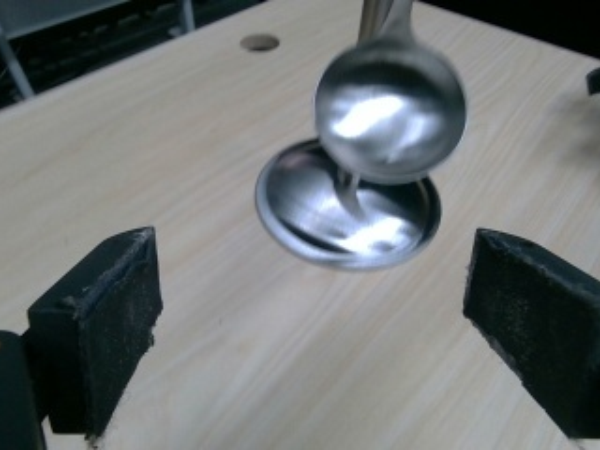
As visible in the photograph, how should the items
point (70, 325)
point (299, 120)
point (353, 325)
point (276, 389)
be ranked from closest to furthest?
point (70, 325), point (276, 389), point (353, 325), point (299, 120)

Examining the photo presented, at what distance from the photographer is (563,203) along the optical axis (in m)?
0.346

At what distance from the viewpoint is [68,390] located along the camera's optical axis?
0.205 ft

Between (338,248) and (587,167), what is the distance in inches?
9.91

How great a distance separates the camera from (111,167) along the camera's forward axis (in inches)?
13.56

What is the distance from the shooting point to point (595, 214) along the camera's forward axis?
13.34 inches

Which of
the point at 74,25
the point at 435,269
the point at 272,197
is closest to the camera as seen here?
the point at 435,269

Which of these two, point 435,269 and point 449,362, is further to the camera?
point 435,269

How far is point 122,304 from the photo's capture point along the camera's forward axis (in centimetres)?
7.4

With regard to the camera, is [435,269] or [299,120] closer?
[435,269]

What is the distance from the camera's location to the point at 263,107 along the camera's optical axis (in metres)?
0.411

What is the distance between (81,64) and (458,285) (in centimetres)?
190.9

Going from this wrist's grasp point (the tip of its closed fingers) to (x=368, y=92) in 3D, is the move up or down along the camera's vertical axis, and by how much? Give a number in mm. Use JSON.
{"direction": "up", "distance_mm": 69}

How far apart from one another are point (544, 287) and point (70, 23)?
225.7 centimetres

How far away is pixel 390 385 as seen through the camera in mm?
240

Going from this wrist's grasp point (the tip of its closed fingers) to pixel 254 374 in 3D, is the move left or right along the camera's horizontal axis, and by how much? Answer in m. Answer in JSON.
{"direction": "left", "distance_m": 0.031}

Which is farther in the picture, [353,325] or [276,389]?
[353,325]

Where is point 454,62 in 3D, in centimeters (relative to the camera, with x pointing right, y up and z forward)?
(18.1, 19.1, 48.8)

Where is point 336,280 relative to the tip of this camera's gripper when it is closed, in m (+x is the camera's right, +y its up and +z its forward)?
(0.022, -0.031, 0.171)

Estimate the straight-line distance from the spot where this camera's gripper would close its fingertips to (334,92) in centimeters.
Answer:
10.8

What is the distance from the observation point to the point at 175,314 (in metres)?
0.260

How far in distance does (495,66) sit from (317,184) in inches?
11.90

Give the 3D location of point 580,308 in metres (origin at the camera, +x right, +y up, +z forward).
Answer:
(0.045, -0.014, 0.068)

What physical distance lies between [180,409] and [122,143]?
24.8cm

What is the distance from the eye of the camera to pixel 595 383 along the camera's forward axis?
6.7cm

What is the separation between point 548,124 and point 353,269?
0.912 ft

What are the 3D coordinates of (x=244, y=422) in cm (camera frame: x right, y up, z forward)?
(-3.1, -10.9, 22.1)
